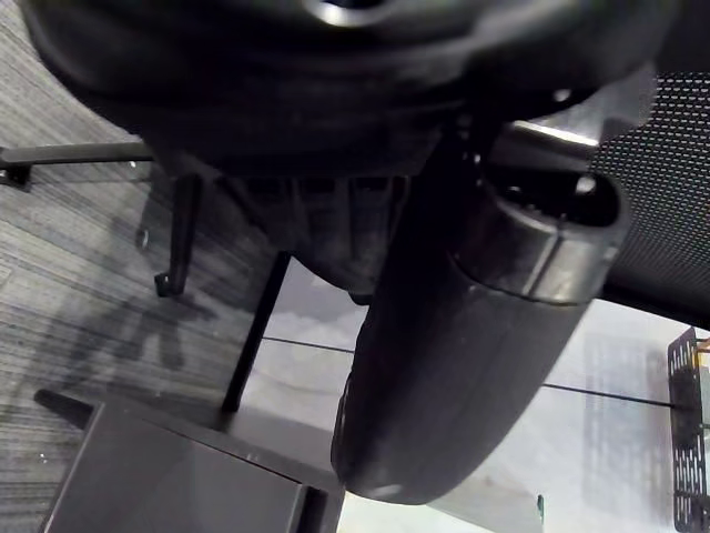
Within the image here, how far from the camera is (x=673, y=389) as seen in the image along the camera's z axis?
1.888ft

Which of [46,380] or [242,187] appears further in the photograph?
[46,380]

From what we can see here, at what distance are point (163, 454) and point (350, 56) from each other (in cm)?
43.4

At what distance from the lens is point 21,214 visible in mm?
533

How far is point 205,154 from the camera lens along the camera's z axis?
0.199ft

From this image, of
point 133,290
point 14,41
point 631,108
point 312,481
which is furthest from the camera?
point 133,290

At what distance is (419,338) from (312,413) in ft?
2.773

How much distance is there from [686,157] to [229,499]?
423mm

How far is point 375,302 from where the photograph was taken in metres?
0.071

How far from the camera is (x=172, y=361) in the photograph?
0.786m

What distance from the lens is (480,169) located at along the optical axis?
0.160 ft

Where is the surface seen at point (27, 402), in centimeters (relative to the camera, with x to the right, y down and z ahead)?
(-57.1, 20.4, 55.0)

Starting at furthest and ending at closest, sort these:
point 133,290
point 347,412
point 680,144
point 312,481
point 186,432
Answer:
1. point 133,290
2. point 186,432
3. point 312,481
4. point 680,144
5. point 347,412

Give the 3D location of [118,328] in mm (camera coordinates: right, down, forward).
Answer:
(-510, 98, 677)

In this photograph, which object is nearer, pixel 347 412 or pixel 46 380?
pixel 347 412

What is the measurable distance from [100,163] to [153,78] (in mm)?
788

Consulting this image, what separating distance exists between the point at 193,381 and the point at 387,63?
3.122 ft

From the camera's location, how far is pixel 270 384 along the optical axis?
0.904 meters

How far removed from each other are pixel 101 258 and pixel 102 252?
0.036 feet

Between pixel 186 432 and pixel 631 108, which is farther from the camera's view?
pixel 186 432

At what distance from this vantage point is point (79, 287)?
24.18 inches

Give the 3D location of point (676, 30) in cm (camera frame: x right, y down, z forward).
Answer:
(13.5, -11.0, 14.5)

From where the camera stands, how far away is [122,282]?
2.239ft
